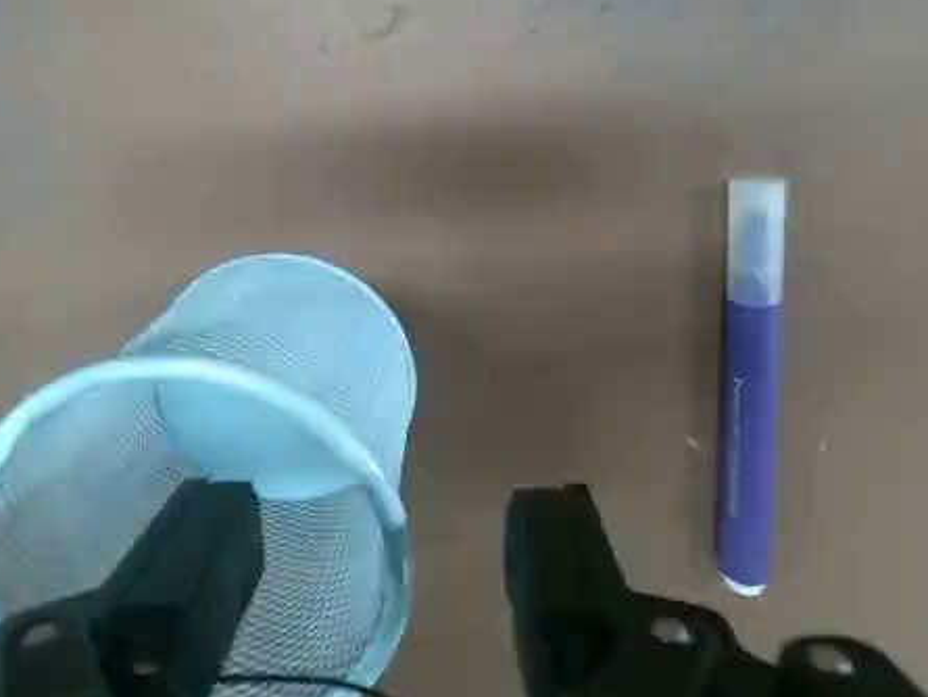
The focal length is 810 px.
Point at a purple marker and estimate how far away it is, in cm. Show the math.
Location: (755, 199)
Opposite edges: (721, 385), (778, 387)
Size in the image = sqrt((778 - 721)**2 + (387 - 385)**2) = 57 px
Physical size ~ 1.6 cm
Depth = focal length * physical size / size in the image = 810 * 1.6 / 57 = 22.7 cm
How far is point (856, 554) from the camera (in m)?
0.260
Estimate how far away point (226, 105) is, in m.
0.229
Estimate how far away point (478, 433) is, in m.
0.252
